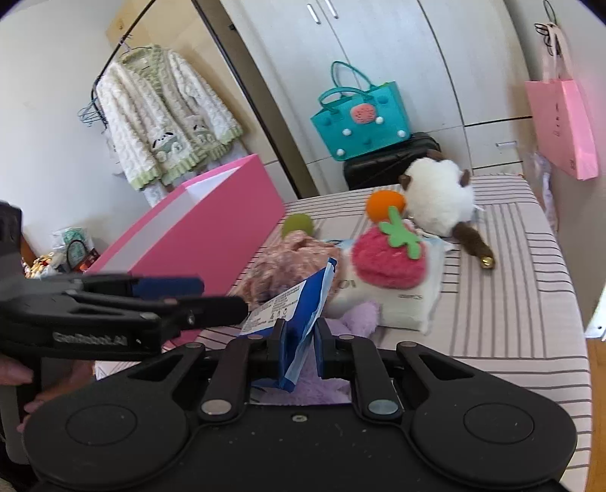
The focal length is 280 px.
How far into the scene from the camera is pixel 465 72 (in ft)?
2.281

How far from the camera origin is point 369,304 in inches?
7.99

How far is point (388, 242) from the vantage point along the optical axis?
19.5 cm

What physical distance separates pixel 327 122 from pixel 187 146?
0.561 meters

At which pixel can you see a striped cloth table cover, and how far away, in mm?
(503,302), 166 mm

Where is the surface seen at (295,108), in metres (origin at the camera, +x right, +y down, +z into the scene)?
(-0.014, -0.610, 1.003)

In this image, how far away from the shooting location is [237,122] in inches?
47.65

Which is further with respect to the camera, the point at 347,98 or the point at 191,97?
the point at 191,97

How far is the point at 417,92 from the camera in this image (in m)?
0.816

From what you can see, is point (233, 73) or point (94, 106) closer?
point (233, 73)

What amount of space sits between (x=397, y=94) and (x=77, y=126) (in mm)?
1558

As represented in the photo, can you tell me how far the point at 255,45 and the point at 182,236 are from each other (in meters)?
1.004

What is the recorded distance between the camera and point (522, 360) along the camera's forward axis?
0.129 metres

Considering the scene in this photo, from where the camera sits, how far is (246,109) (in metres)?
1.155

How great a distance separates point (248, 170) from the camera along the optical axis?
368 millimetres

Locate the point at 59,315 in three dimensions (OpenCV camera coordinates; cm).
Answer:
(-9.4, 2.1, 7.9)

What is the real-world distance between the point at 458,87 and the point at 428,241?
91.9 cm

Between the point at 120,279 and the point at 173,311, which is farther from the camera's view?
the point at 120,279
